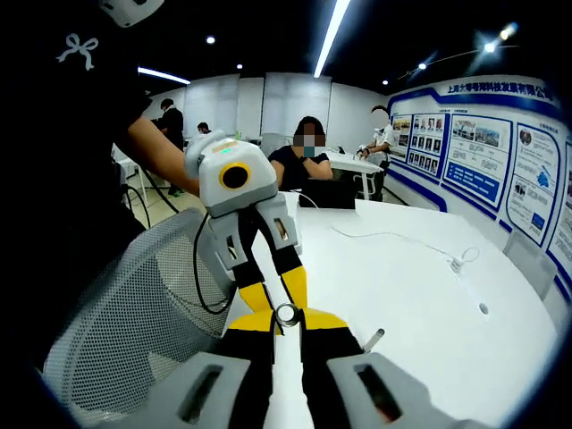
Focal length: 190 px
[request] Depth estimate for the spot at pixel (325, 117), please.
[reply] It's 13.4 ft away.
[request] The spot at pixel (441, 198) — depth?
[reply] Roughly 7.1 ft from the viewpoint.
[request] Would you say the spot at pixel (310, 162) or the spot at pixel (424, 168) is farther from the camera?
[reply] The spot at pixel (424, 168) lies farther out.
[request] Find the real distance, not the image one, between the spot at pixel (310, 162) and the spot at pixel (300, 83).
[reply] ~13.0 ft
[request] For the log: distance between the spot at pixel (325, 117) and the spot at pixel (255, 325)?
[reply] ~16.0 ft
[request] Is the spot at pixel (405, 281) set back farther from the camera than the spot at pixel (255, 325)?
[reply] yes
